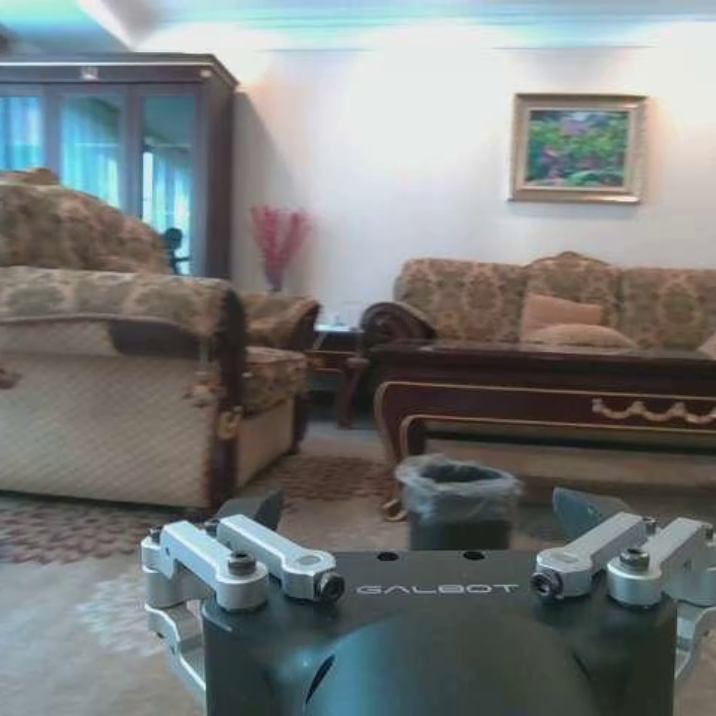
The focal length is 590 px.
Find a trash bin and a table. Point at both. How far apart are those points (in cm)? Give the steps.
Trash bin: at (457, 503), depth ≈ 113.4 cm
Table: at (624, 402), depth ≈ 162.2 cm
Offset in the image plane ≈ 54.8 cm
Depth offset = 162.2 - 113.4 = 48.8 cm
Distance = √(offset in the image plane² + depth offset²) = √(54.8² + 48.8²) = 73.4 cm
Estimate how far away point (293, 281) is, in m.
3.873
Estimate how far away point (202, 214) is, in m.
3.517
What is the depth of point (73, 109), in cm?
355.7
